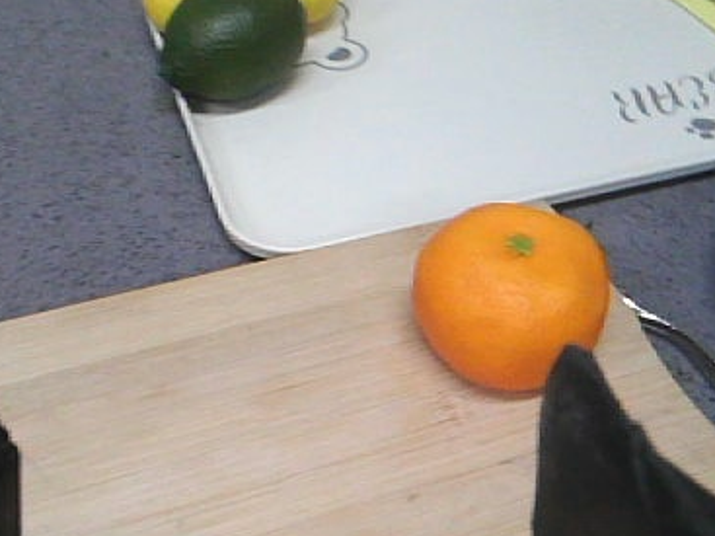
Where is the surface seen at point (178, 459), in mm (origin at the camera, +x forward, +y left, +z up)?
(349, 66, -70)

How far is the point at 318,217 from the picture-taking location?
0.467 m

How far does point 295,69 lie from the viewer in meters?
0.561

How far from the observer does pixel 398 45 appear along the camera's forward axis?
1.909 feet

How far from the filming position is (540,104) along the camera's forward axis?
54.2cm

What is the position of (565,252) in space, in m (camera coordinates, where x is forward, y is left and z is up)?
(0.359, -0.077, 0.006)

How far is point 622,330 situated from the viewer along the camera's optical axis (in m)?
0.407

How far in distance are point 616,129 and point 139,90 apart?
268mm

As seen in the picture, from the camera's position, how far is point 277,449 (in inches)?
13.99

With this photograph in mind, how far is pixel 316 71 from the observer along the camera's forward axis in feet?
1.837

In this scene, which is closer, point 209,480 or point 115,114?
point 209,480

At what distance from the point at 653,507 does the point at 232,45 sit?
1.431 feet

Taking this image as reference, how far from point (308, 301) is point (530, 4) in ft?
1.016

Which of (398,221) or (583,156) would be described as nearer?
(398,221)

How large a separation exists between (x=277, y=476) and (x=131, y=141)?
0.238 metres

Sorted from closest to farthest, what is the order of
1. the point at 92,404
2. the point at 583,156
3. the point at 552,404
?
the point at 552,404 → the point at 92,404 → the point at 583,156

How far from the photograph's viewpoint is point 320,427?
0.363 meters

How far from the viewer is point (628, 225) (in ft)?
1.565

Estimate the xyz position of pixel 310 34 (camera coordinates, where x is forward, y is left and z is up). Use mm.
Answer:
(588, 29, 145)

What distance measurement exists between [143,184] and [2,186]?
2.82 inches

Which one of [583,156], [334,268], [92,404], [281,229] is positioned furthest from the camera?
[583,156]

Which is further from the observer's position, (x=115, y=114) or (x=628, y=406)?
(x=115, y=114)

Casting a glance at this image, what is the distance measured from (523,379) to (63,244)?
0.746 feet
